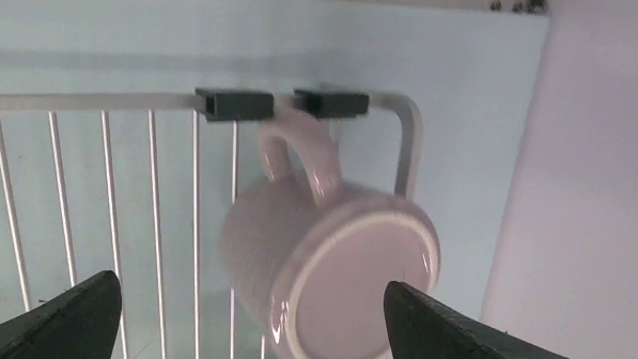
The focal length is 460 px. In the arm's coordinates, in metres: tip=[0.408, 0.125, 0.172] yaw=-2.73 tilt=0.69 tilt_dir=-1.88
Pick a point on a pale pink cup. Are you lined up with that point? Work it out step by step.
Pale pink cup: at (326, 238)
Spot straight below the gripper: (125, 181)
Error right in the image ~ 0.055 m
Error up in the image ~ -0.003 m
Image right, in the arm's axes = (cos(yaw), sin(yaw)) = (cos(-2.73), sin(-2.73)) = (-0.916, -0.400)
Image up, in the arm's axes = (-sin(yaw), cos(yaw)) = (0.400, -0.916)
Move = error right * image right + error up * image up = 0.055 * (-0.916, -0.400) + (-0.003) * (0.400, -0.916) = (-0.052, -0.019) m
Goal = tip + move = (0.408, 0.125) + (-0.052, -0.019) = (0.356, 0.106) m
Length of the move = sqrt((-0.052)**2 + (-0.019)**2) = 0.055 m
Lined up (within 0.02 m)? 0.055 >= 0.02, so no
